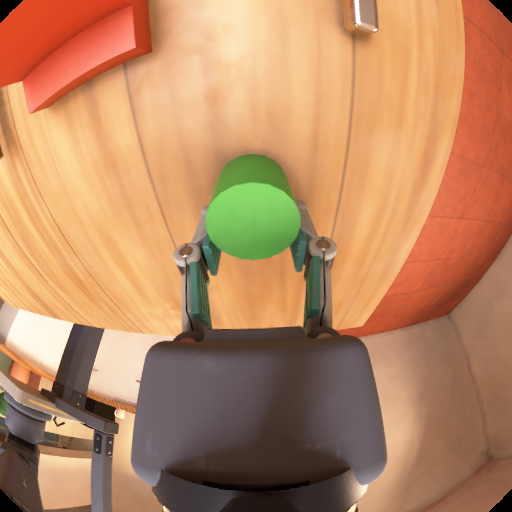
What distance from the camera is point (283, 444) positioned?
34 millimetres

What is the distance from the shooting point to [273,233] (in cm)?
10.7

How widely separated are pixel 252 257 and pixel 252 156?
0.060 meters

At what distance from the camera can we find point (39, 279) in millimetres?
219

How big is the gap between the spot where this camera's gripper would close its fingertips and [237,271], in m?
0.078

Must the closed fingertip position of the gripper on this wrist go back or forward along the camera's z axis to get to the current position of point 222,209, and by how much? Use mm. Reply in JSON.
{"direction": "back", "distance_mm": 39}

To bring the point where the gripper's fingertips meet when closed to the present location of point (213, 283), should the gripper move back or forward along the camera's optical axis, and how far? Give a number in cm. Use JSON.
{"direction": "forward", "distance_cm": 8.2}

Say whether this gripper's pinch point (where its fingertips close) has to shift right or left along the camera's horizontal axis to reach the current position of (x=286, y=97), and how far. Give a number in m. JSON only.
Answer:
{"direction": "right", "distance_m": 0.019}

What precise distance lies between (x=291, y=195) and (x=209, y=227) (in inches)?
1.72

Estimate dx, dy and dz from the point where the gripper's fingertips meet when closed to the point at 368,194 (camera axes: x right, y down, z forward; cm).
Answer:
(9.0, -3.0, 0.9)

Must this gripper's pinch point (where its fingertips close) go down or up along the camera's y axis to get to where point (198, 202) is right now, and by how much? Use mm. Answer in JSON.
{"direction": "up", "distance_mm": 22}

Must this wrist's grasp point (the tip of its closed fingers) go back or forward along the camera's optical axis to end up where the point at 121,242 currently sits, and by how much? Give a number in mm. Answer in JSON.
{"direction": "forward", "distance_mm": 38}

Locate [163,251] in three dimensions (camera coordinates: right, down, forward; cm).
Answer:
(-8.7, -0.4, 18.3)

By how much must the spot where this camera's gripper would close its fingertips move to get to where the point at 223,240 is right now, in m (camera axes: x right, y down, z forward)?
(-0.016, 0.010, -0.026)

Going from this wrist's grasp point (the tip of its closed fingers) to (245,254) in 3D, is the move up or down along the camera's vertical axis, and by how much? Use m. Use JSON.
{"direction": "down", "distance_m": 0.018}

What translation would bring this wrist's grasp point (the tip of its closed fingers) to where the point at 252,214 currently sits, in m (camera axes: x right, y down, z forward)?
(-0.001, -0.001, -0.037)

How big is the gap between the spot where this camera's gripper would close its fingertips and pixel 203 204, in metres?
0.046

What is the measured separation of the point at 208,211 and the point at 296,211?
4.2 centimetres

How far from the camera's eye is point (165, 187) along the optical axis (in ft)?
0.453

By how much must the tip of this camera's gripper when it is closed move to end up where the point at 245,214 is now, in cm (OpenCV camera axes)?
(-0.4, -0.1, -3.7)
